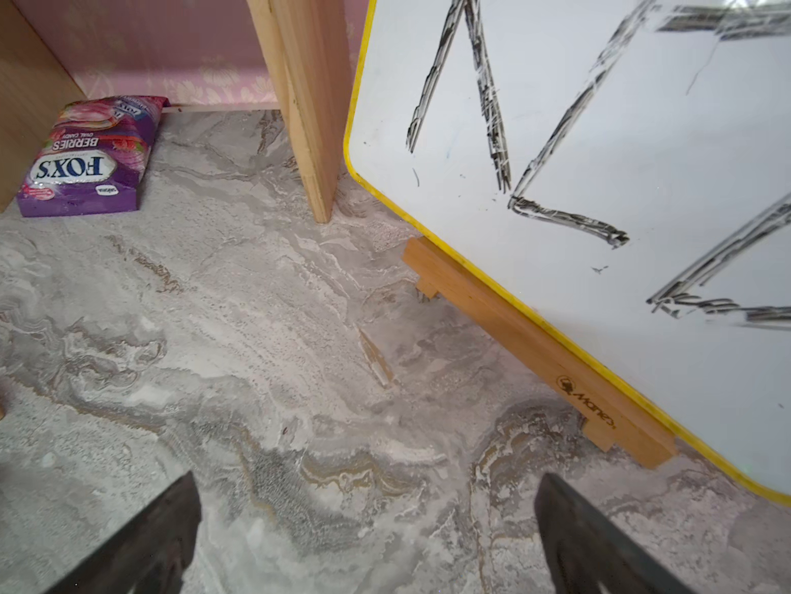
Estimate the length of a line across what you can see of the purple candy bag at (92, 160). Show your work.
True size ≈ 13.3 cm
Edges: (90, 100), (94, 213)
Size in pixels = √((94 − 90)² + (213 − 100)²) = 113 px
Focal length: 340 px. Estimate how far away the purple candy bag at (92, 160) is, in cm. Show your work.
Distance from the camera = focal length × true size / size in pixels = 340 × 13.3 / 113 = 40.0 cm
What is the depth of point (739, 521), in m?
0.211
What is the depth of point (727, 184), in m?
0.147
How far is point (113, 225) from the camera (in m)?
0.370
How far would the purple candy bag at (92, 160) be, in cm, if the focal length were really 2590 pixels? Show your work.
Distance from the camera = focal length × true size / size in pixels = 2590 × 13.3 / 113 = 304.8 cm
